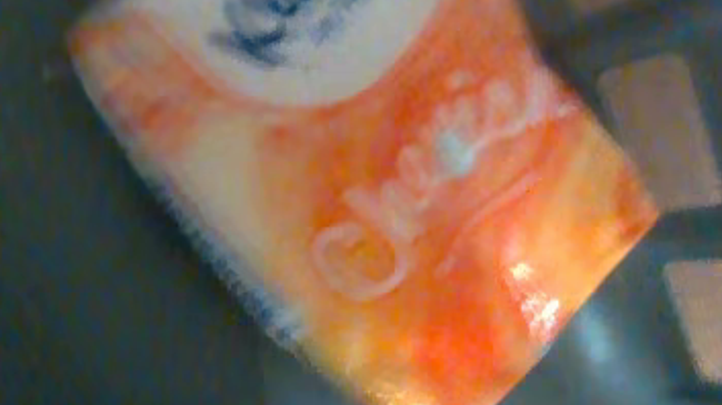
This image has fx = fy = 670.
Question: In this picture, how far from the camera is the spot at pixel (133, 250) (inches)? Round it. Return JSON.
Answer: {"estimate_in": 3}

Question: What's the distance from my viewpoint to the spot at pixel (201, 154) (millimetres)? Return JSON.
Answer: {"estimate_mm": 75}

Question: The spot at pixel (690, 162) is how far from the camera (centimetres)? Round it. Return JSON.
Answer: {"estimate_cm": 11}

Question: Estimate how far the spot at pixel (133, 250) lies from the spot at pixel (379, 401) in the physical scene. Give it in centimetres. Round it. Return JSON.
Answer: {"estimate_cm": 4}

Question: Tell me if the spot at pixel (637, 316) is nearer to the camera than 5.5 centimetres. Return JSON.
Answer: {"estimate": false}

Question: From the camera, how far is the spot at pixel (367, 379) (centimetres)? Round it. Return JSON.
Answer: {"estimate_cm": 8}

